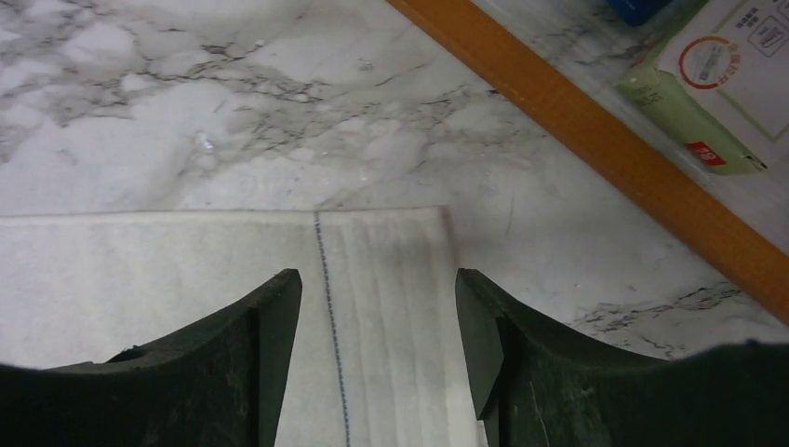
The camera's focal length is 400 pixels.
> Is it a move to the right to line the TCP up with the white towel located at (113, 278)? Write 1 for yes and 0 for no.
0
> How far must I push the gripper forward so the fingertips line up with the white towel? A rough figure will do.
Approx. 47 millimetres.
